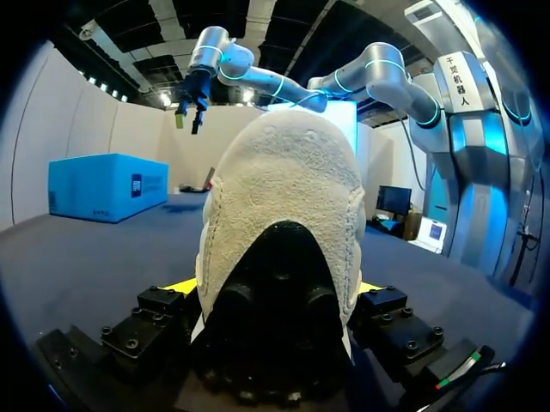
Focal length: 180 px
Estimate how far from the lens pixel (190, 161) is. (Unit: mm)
~2283 millimeters
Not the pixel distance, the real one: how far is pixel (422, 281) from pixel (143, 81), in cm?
~632.8 centimeters
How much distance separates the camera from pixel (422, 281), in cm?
~16.1 centimeters
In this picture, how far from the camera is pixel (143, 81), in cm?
~320.8 centimeters
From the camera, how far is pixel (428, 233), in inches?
~46.8 inches
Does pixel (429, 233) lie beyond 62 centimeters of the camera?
Yes
